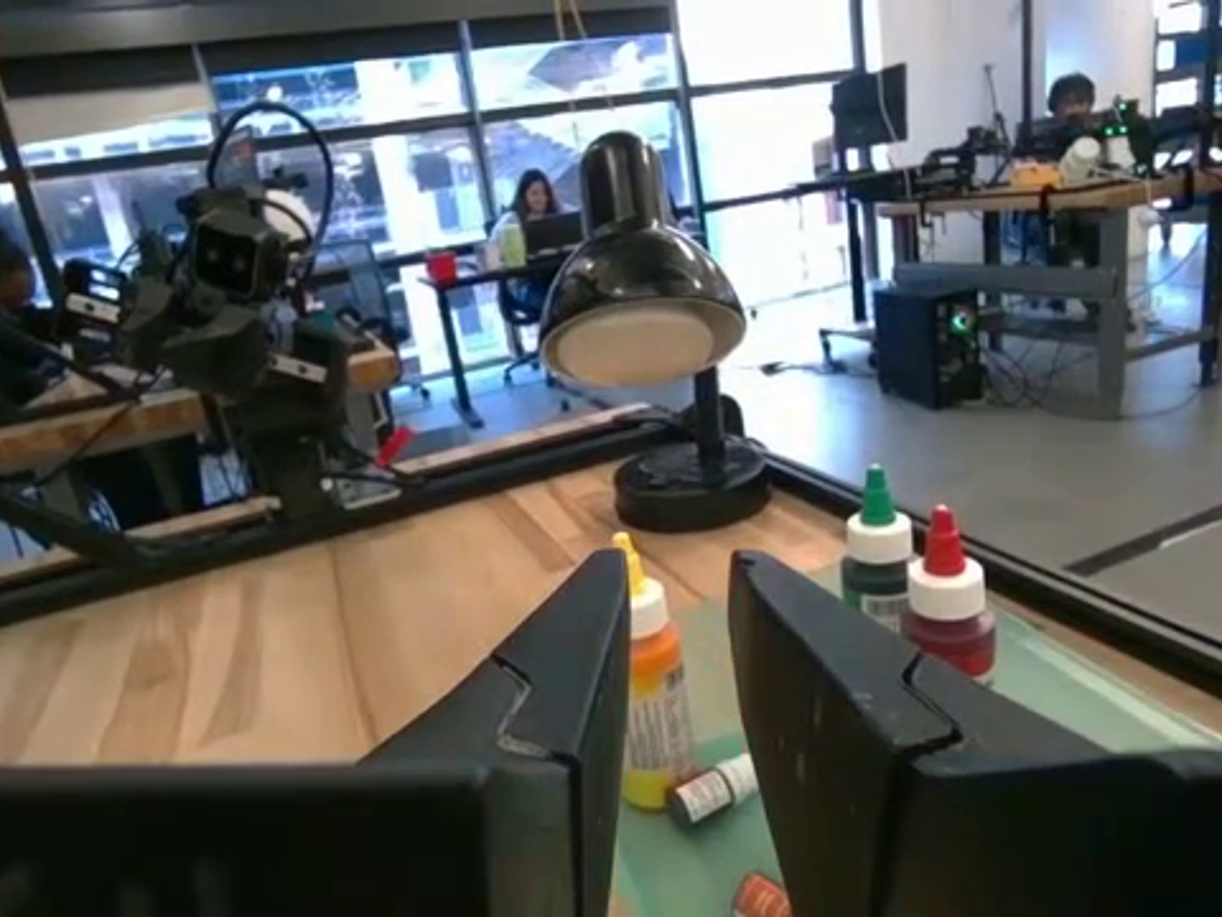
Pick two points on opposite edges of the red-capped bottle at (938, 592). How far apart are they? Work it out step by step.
True size ≈ 2.6 cm
Edge pixels: (910, 592), (983, 592)
Size in pixels = 983 − 910 = 73 px
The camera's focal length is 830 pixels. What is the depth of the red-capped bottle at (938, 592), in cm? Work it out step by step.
Distance = focal length × true size / size in pixels = 830 × 2.6 / 73 = 29.6 cm
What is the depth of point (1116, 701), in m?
0.372
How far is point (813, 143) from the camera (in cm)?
455.1
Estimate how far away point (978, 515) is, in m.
2.543
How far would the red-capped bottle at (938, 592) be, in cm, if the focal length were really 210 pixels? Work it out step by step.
Distance = focal length × true size / size in pixels = 210 × 2.6 / 73 = 7.5 cm
